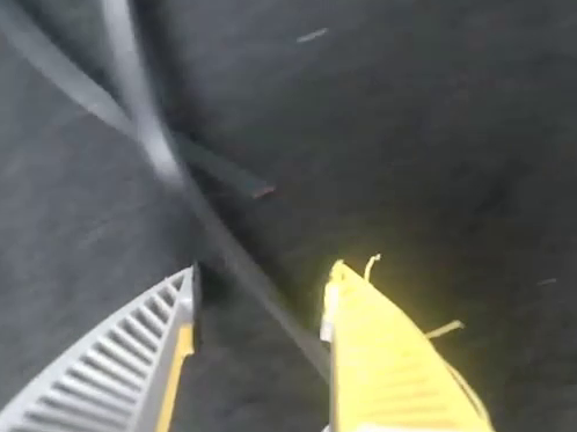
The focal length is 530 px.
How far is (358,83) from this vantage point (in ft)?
0.360

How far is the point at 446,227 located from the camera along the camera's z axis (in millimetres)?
123

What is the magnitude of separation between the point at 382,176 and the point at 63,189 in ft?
0.227

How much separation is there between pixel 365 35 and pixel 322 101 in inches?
0.60

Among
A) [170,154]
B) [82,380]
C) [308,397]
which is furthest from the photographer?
[308,397]

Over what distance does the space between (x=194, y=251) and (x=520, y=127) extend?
7.6 centimetres

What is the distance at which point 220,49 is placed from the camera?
104mm

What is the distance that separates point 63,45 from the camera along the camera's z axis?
0.100 metres

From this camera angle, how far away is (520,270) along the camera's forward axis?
12.9 cm

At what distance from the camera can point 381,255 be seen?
0.124 metres

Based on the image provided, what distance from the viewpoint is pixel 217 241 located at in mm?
118

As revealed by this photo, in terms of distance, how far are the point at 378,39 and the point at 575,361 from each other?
0.097 metres

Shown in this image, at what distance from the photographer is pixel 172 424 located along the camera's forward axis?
0.441 ft

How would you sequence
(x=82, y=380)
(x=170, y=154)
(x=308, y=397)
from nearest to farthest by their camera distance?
(x=82, y=380) → (x=170, y=154) → (x=308, y=397)

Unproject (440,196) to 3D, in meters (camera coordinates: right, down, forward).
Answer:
(0.034, -0.004, 0.120)

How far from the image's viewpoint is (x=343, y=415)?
85 mm

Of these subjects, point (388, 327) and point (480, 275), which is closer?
point (388, 327)

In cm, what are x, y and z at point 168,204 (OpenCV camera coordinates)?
(-2.6, -0.3, 11.4)

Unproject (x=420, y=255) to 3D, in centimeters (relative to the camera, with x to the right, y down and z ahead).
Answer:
(3.0, 0.9, 12.5)

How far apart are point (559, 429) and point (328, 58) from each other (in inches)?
4.62

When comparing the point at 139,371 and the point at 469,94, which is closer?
the point at 139,371

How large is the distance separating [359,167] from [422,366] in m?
0.043
